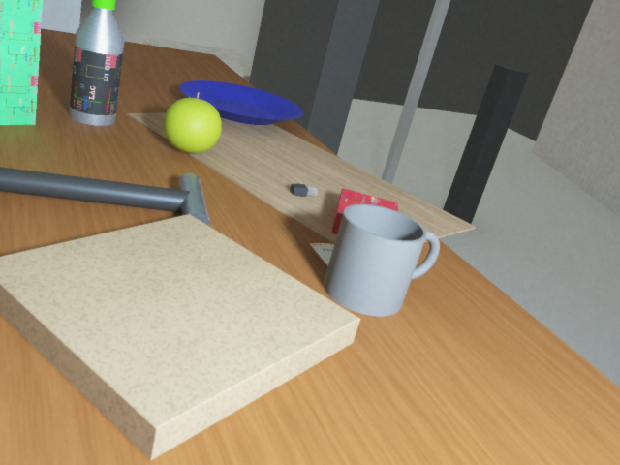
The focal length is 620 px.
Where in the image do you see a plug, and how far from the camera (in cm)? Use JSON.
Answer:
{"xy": [302, 190], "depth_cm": 79.7}

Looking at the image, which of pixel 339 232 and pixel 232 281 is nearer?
pixel 232 281

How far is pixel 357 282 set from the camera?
56.4 cm

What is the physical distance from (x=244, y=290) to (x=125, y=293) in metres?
0.10

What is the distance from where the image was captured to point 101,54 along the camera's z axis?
0.83 meters

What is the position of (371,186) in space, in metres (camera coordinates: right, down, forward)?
(0.088, -0.066, 0.906)

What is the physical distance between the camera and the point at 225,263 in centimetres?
54.1

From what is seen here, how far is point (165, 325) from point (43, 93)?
0.66m

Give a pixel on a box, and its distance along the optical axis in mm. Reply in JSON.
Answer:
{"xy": [165, 324], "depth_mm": 439}

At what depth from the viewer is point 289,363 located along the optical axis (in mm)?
446

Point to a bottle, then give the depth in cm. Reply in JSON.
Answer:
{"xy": [97, 67], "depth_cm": 83.5}

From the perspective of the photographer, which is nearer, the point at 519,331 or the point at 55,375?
the point at 55,375

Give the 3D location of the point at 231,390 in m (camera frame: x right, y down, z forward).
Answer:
(-0.050, 0.101, 0.397)

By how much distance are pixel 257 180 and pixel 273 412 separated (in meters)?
0.44

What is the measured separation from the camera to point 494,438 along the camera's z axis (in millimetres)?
459

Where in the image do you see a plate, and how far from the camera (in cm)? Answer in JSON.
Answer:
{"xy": [243, 102], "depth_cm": 116.7}

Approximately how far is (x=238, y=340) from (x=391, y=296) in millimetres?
180

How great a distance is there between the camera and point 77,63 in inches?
32.98

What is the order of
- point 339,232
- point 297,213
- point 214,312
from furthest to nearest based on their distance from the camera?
point 297,213 → point 339,232 → point 214,312

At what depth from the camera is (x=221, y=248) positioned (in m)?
0.57

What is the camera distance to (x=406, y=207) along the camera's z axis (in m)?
0.86
